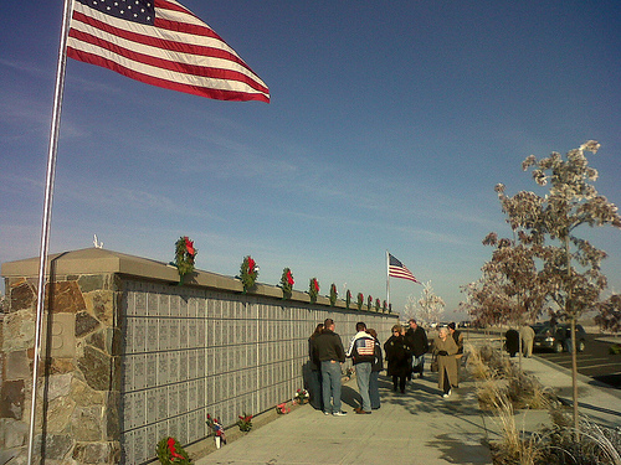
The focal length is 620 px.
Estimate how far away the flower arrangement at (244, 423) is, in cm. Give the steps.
Edge pixels: (244, 412), (244, 433)
Real size ≈ 33.4 cm
Apparent size = 433 - 412 = 21 px
Distance = focal length * real size / apparent size = 620 * 33.4 / 21 = 986.1 cm
